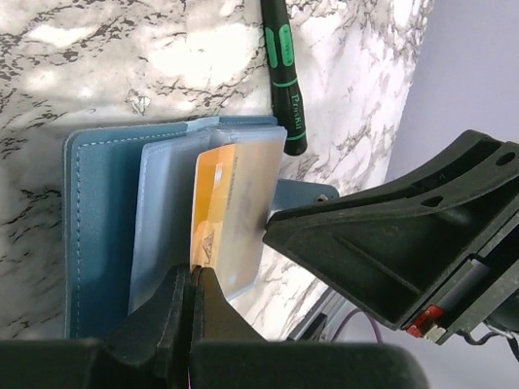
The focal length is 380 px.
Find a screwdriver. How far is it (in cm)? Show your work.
Pixel: (288, 111)
Edges: (270, 73), (295, 70)
Size in pixels = √((295 − 270)² + (73 − 70)²) = 25 px
Actual size ≈ 1.3 cm
Depth = focal length × actual size ÷ size in pixels = 380 × 1.3 ÷ 25 = 19.8 cm
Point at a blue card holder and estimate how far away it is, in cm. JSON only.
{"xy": [102, 157], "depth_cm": 11.9}
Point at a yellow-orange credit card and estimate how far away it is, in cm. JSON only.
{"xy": [237, 174], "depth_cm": 17.3}
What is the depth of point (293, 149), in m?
0.238
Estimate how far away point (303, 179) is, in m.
0.304
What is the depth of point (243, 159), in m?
0.174
